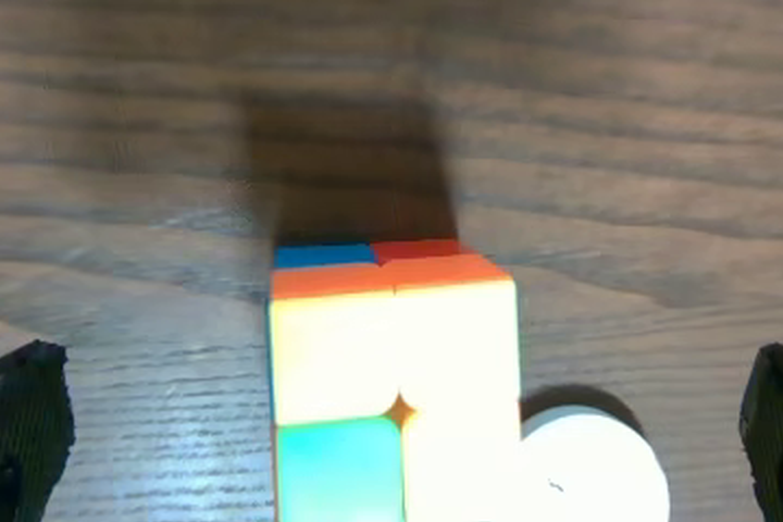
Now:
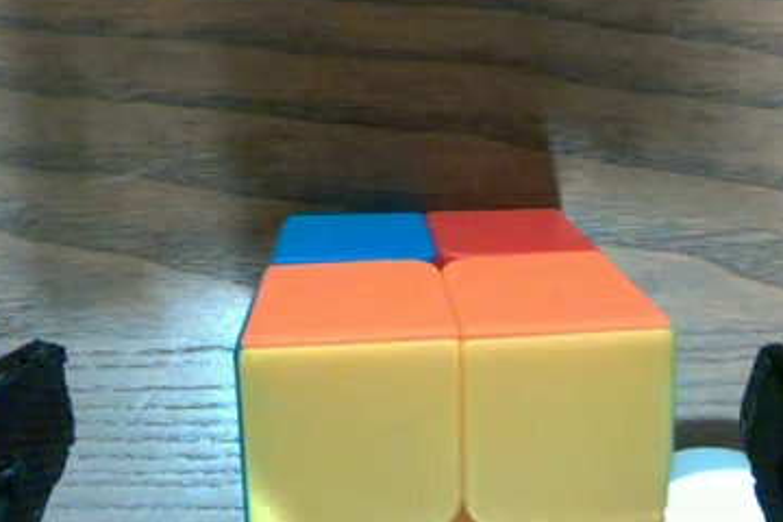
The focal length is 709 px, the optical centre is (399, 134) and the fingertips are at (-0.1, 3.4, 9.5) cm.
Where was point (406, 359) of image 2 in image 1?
[364, 303]
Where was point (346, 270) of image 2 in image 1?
[323, 270]
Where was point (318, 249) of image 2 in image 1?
[302, 262]
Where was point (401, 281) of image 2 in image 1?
[357, 272]
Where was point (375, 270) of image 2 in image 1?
[340, 268]
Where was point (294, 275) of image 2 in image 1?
[290, 273]
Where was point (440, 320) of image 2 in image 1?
[383, 284]
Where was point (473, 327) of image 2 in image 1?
[402, 285]
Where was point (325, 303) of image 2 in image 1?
[313, 282]
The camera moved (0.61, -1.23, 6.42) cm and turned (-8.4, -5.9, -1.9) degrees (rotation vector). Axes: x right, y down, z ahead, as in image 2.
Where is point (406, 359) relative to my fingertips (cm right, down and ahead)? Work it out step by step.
Same point in image 1: (364, 303)
Lens distortion: small
With the camera's turn undone = (364, 303) rotated by (8.4, 5.9, 1.9) degrees = (433, 196)
Disparity in y = 196 - 359 = -163 px
Pixels from centre = 196 - 134 = 62 px
Depth = (focal length * move down - pixels from centre * move ahead) / disparity = (709 * (-1.23) - 62 * 6.42) / (-163) = (-872.07 - 398.04) / (-163) = -1270.11 / (-163) = 7.8 cm
Right of the camera = (x - centre x) * depth / focal length = (406 - 399) * 7.8 / 709 = 0.1 cm
Down from the camera = (y - centre y) * depth / focal length = (359 - 134) * 7.8 / 709 = 2.5 cm
From the fingertips = (right, down, depth) - fingertips = (0.1, 2.5, 7.8) - (-0.1, 3.4, 9.5) = (0.2, -0.9, -1.7) cm
Between the fingers? maybe
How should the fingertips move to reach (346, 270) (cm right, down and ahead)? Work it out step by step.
Same point in image 1: (323, 270)
Lens distortion: small
With the camera's turn undone = (323, 270) rotated by (8.4, 5.9, 1.9) degrees = (394, 163)
Disparity in y = 163 - 270 = -107 px
Pixels from centre = 163 - 134 = 29 px
Depth = (focal length * move down - pixels from centre * move ahead) / disparity = (709 * (-1.23) - 29 * 6.42) / (-107) = (-872.07 - 186.18) / (-107) = -1058.25 / (-107) = 9.9 cm
Right of the camera = (x - centre x) * depth / focal length = (346 - 399) * 9.9 / 709 = -0.7 cm
Down from the camera = (y - centre y) * depth / focal length = (270 - 134) * 9.9 / 709 = 1.9 cm
From the fingertips = (right, down, depth) - fingertips = (-0.7, 1.9, 9.9) - (-0.1, 3.4, 9.5) = (-0.6, -1.5, 0.4) cm
Between the fingers? maybe
